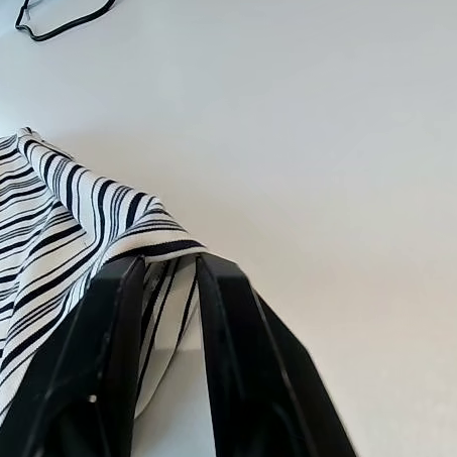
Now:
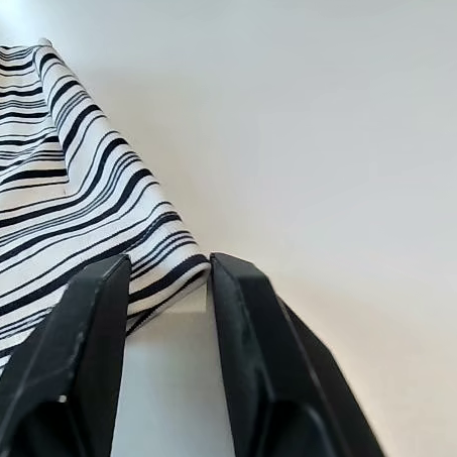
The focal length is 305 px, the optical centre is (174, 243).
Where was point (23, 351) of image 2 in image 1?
on the gripper
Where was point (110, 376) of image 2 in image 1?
on the gripper
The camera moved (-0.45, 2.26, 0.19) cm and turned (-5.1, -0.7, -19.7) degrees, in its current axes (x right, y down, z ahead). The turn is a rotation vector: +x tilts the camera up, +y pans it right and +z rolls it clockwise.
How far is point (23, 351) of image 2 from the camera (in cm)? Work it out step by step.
In image 1: it moves with the camera, so can't triangulate
Estimated depth ≈ 6.0 cm
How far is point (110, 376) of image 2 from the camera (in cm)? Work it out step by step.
In image 1: it moves with the camera, so can't triangulate
Estimated depth ≈ 7.0 cm
